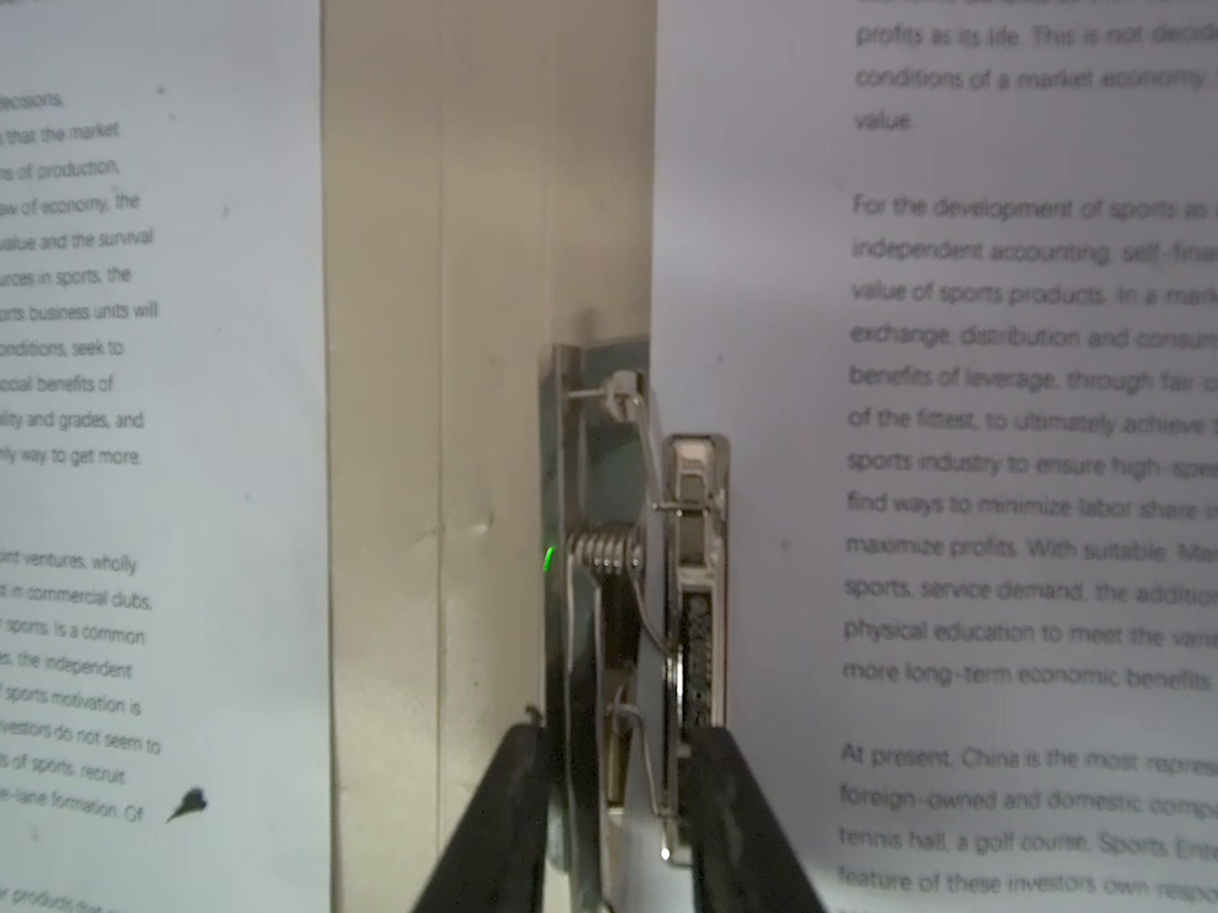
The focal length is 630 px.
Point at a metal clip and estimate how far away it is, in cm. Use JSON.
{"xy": [622, 478], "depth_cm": 10.6}
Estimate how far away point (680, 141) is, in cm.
10.7
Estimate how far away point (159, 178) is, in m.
0.117
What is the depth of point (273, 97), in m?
0.115
